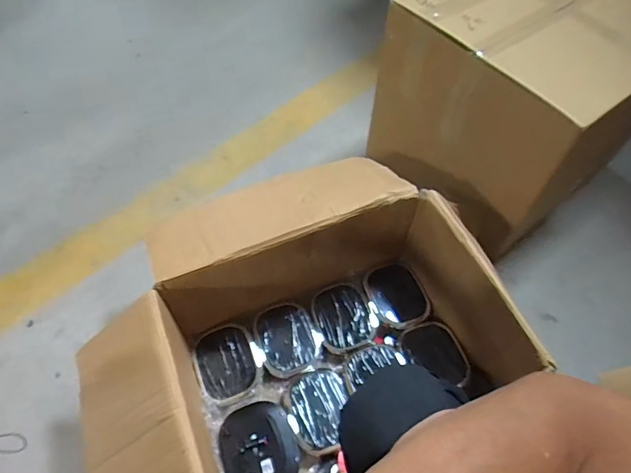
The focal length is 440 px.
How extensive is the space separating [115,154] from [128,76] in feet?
1.25

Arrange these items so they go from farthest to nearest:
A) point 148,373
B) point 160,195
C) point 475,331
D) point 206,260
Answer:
point 160,195 > point 475,331 > point 206,260 > point 148,373

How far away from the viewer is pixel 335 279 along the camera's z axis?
32.71 inches

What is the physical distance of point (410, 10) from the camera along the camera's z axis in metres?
0.76

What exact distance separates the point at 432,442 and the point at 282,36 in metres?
1.44

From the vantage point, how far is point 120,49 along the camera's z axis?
4.470ft

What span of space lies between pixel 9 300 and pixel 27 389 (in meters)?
0.23

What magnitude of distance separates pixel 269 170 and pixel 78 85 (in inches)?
26.82

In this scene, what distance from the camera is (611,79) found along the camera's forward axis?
2.250 feet

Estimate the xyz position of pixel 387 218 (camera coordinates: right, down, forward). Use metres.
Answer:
(0.128, -0.030, 0.771)

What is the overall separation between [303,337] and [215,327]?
0.16 meters

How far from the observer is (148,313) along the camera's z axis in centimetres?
60.5

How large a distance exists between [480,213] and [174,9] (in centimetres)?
119.0

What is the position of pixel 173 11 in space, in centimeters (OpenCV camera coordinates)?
(-45.1, -71.3, 145.1)

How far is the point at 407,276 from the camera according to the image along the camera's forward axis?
2.757 feet

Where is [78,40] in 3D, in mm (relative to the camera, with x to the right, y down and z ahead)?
(-695, -574, 1343)

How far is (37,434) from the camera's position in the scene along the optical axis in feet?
2.36

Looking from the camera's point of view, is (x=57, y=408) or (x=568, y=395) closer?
(x=568, y=395)

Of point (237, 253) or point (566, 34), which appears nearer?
point (237, 253)

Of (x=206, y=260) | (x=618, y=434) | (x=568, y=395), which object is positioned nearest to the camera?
(x=618, y=434)

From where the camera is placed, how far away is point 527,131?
65.4cm

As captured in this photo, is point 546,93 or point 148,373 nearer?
point 148,373

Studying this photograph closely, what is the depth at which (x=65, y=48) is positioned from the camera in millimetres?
1332
